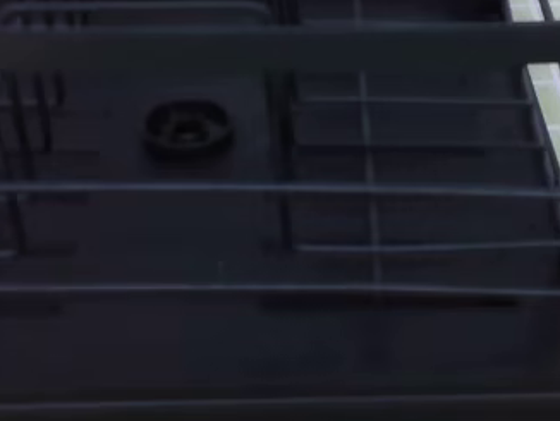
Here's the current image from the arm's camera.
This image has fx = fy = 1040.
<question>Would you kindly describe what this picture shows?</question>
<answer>A dark view through thin horizontal bars shows a black surface with wire racks and a round black part, with a pale tiled strip at the upper right edge.</answer>
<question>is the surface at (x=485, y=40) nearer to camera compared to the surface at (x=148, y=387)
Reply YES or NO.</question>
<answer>YES</answer>
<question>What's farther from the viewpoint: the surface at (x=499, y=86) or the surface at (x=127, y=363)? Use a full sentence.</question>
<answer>Out of the surface at (x=499, y=86) and the surface at (x=127, y=363), the one further from the camera is the surface at (x=499, y=86).</answer>
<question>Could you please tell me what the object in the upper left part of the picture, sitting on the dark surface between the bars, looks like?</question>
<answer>A round, black, ring-like part</answer>
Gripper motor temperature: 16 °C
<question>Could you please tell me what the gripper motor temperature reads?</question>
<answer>The gripper motor temperature reads 16 °C.</answer>
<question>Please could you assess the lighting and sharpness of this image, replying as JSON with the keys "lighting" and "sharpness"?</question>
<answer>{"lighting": "dim", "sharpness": "blurry"}</answer>
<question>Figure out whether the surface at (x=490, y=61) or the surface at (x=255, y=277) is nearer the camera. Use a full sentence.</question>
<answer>Of the surface at (x=255, y=277) and the surface at (x=490, y=61), the one in front from the camera's view is the surface at (x=490, y=61).</answer>
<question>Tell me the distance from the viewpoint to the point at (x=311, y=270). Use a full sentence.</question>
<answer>The depth of the point at (x=311, y=270) is 0.388 meters.</answer>
